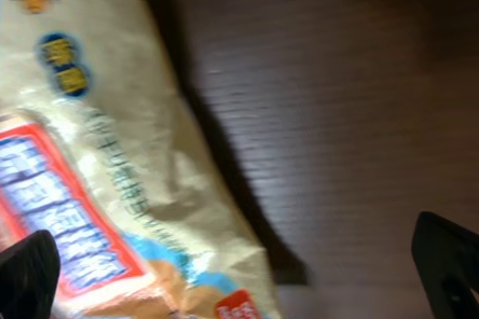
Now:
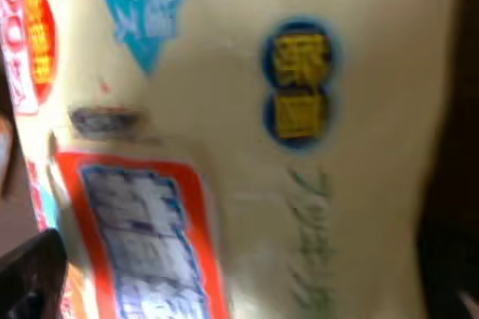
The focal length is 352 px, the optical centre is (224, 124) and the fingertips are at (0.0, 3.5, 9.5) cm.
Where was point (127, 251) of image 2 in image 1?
[20, 196]
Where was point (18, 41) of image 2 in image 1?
out of view
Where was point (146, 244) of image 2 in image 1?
[30, 185]
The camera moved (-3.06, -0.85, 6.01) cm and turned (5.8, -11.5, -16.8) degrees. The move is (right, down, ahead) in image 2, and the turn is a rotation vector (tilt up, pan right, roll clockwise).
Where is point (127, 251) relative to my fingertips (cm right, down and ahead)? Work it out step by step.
Same point in image 1: (20, 196)
Lens distortion: small
Without the rotation = (20, 196) rotated by (-5.8, 11.5, 16.8) degrees = (87, 177)
Parallax in y = 177 − 251 = -74 px
Pixels from centre = 177 − 124 = 53 px
Depth = (focal length × move down − pixels from centre × move ahead) / parallax = (352 × (-0.85) − 53 × 6.01) / (-74) = (-299.2 − 318.53) / (-74) = -617.73 / (-74) = 8.3 cm
Right of the camera = (x − centre x) × depth / focal length = (127 − 224) × 8.3 / 352 = -2.3 cm
Down from the camera = (y − centre y) × depth / focal length = (251 − 124) × 8.3 / 352 = 3.0 cm
Offset = (right, down, depth) − fingertips = (-2.3, 3.0, 8.3) − (0.0, 3.5, 9.5) = (-2.3, -0.5, -1.2) cm
Would closing now pinch that exact spot? maybe
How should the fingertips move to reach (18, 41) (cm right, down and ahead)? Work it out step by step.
Same point in image 1: out of view, so can't triangulate
Depth ≈ 9.2 cm
Right of the camera = (x − centre x) × depth / focal length = (18 − 224) × 9.2 / 352 = -5.4 cm
Down from the camera = (y − centre y) × depth / focal length = (41 − 124) × 9.2 / 352 = -2.2 cm
Offset = (right, down, depth) − fingertips = (-5.4, -2.2, 9.2) − (0.0, 3.5, 9.5) = (-5.4, -5.7, -0.3) cm
Would closing now pinch that exact spot? no
